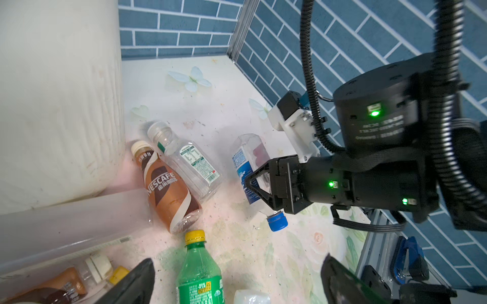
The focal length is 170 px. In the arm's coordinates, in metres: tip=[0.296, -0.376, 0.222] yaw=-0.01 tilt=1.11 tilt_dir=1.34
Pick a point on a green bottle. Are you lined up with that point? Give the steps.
Green bottle: pixel (198, 271)
Spot straight below the gripper: (182, 281)
Offset right in the image ≈ 0.017 m
Offset up in the image ≈ 0.010 m
Image right, in the arm's axes = (cos(yaw), sin(yaw)) = (cos(-0.01), sin(-0.01)) = (1.000, -0.010)
Image up, in the arm's axes = (-sin(yaw), cos(yaw)) = (0.010, 1.000)
Move = offset right × image right + offset up × image up = 0.017 × (1.000, -0.010) + 0.010 × (0.010, 1.000) = (0.017, 0.010) m
Target = tip + move = (0.296, -0.376) + (0.017, 0.010) = (0.313, -0.366) m
Distance to move = √(0.017² + 0.010²) = 0.01972 m
Lined up (within 0.02 m)? 0.01972 < 0.02, so yes
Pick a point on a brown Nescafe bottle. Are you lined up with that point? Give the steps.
Brown Nescafe bottle: pixel (169, 189)
Spot straight below the gripper: (182, 281)
Offset right in the image ≈ -0.041 m
Offset up in the image ≈ 0.107 m
Image right, in the arm's axes = (cos(yaw), sin(yaw)) = (cos(-0.01), sin(-0.01)) = (1.000, -0.010)
Image up, in the arm's axes = (-sin(yaw), cos(yaw)) = (0.010, 1.000)
Move = offset right × image right + offset up × image up = -0.041 × (1.000, -0.010) + 0.107 × (0.010, 1.000) = (-0.040, 0.107) m
Target = tip + move = (0.296, -0.376) + (-0.040, 0.107) = (0.256, -0.269) m
Distance to move = √((-0.040)² + 0.107²) = 0.114 m
Lined up (within 0.02 m)? 0.114 ≥ 0.02, so no
